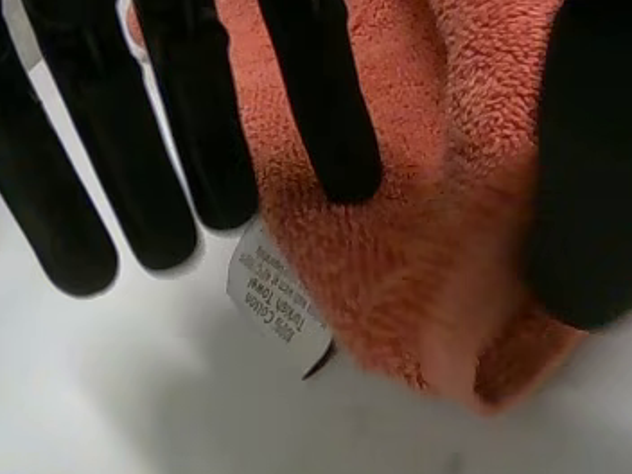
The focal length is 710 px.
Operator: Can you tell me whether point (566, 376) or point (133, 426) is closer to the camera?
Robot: point (566, 376)
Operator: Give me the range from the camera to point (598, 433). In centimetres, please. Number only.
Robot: 11.3
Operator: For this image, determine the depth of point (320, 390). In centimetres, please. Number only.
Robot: 15.2
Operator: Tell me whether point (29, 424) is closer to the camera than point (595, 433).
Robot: no
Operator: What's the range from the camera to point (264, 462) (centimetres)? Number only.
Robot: 14.5
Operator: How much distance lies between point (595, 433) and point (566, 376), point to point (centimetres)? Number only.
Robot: 1.4
